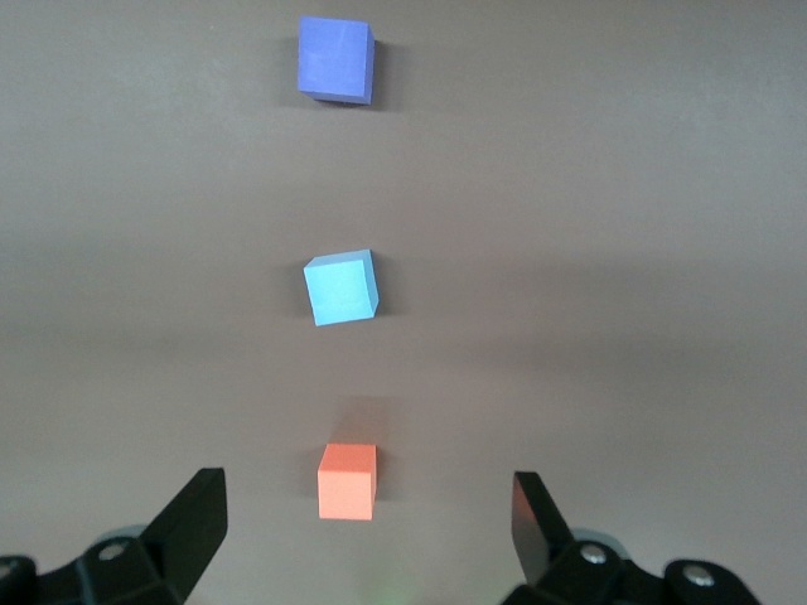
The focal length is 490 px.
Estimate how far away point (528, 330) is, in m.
0.56
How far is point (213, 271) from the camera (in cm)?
54.5
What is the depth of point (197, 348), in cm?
57.1
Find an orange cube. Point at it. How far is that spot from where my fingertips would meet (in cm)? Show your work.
Where the fingertips would meet: at (374, 482), depth ~ 16.4 cm
Orange cube: at (347, 482), depth ~ 54.8 cm
Ahead = object depth - fingertip depth = 54.8 - 16.4 = 38.4 cm
Right of the fingertips ~ -5.6 cm
Down from the fingertips ~ 14.0 cm
Straight-line distance = sqrt(ahead**2 + right**2 + down**2) = sqrt(38.4**2 + (-5.6)**2 + 14.0**2) = 41.3 cm
